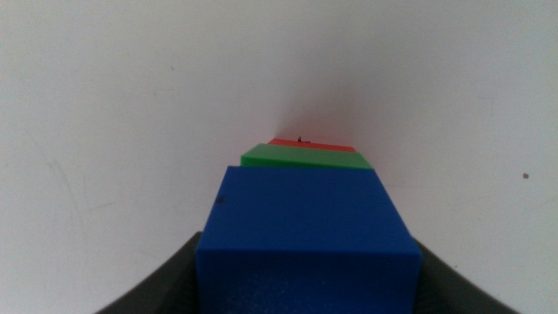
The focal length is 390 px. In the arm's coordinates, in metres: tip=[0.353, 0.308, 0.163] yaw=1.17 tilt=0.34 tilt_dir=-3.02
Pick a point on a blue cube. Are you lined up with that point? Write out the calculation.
Blue cube: pixel (304, 217)
Spot straight below the gripper: (301, 261)
Offset right in the image ≈ 0.001 m
Offset up in the image ≈ 0.013 m
Image right, in the arm's axes = (cos(yaw), sin(yaw)) = (cos(1.17), sin(1.17)) = (0.390, 0.921)
Image up, in the arm's axes = (-sin(yaw), cos(yaw)) = (-0.921, 0.390)
Move = offset right × image right + offset up × image up = 0.001 × (0.390, 0.921) + 0.013 × (-0.921, 0.390) = (-0.012, 0.006) m
New position = tip + move = (0.353, 0.308) + (-0.012, 0.006) = (0.341, 0.314) m
Distance to move = √((-0.012)² + 0.006²) = 0.013 m
Lined up (within 0.02 m)? 0.013 < 0.02, so yes
